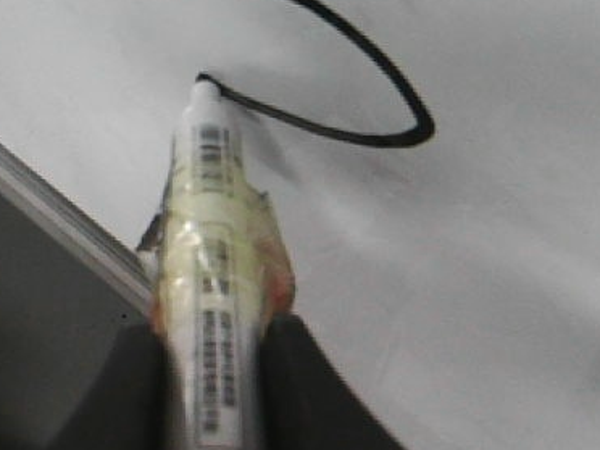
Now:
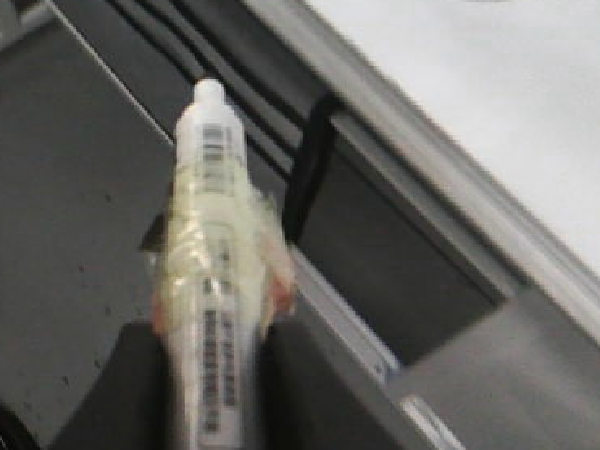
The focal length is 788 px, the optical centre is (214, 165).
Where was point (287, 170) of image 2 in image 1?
hidden
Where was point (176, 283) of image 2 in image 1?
moved
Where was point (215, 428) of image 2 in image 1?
moved
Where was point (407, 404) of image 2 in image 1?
out of view
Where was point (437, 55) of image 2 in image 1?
hidden
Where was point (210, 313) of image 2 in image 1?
moved
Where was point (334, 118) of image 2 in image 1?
hidden
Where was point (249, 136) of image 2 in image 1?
hidden
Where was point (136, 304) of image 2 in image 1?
hidden
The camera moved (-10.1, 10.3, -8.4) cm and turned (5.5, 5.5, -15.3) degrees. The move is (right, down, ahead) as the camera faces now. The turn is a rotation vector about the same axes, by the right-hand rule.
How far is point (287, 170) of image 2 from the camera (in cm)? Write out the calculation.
Match in image 1: hidden, so can't triangulate
Depth by eye ≈ 52.4 cm
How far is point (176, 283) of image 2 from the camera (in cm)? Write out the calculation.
Match in image 1: it moved, so can't triangulate
Depth by eye ≈ 12.1 cm
